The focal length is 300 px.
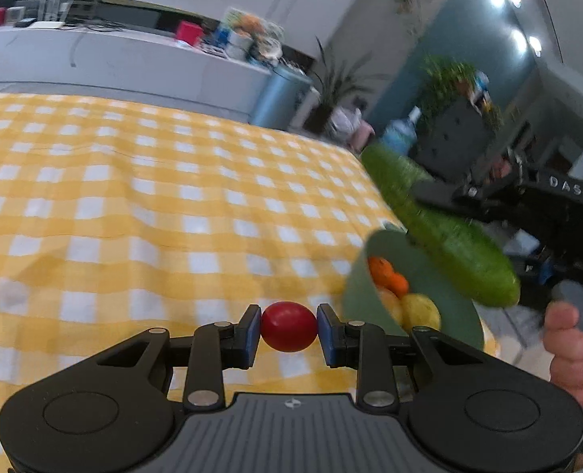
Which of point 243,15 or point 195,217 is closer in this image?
point 195,217

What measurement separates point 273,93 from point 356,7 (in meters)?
1.011

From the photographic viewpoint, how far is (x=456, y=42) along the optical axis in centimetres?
205.7

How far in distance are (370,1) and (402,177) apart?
2.272 m

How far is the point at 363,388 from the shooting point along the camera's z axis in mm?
64

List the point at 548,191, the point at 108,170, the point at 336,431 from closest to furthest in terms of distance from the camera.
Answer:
the point at 336,431, the point at 548,191, the point at 108,170

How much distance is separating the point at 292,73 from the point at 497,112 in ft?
9.485

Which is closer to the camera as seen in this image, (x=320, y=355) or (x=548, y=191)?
(x=548, y=191)

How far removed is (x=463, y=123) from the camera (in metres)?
2.571

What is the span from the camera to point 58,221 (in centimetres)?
22.5

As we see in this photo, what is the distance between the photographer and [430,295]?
382mm

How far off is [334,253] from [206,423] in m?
0.364

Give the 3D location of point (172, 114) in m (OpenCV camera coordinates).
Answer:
(-0.214, -0.221, 0.480)

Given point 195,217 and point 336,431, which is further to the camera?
point 195,217

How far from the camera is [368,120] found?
98.77 inches

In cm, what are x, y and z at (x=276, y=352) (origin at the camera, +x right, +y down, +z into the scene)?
(-1.4, 10.4, 25.4)

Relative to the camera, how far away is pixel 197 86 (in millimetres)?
1489

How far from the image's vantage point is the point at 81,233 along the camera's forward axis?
23.1 centimetres

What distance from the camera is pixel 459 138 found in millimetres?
2719

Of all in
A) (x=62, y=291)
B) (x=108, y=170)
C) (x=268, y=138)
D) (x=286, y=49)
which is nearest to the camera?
(x=62, y=291)

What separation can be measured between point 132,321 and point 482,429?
0.230 metres

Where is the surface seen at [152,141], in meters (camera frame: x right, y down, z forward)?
(-0.205, -0.142, 0.394)

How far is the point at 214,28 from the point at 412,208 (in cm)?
191.9
